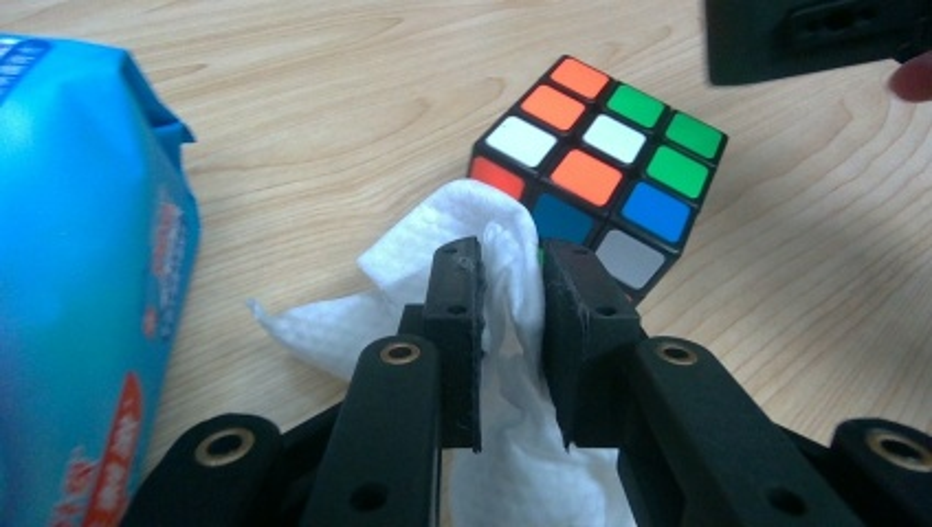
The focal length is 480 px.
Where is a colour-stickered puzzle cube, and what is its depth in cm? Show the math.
Location: (601, 157)
Opposite edges: (514, 106), (691, 224)
Apparent size = sqrt((691 - 514)^2 + (224 - 106)^2) = 213 px
True size: about 5.7 cm
Distance = focal length * true size / apparent size = 480 * 5.7 / 213 = 12.8 cm
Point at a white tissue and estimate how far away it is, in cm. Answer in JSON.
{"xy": [522, 484], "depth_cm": 8.9}
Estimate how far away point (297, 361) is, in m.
0.137
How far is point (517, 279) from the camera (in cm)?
8.9
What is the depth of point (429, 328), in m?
0.073
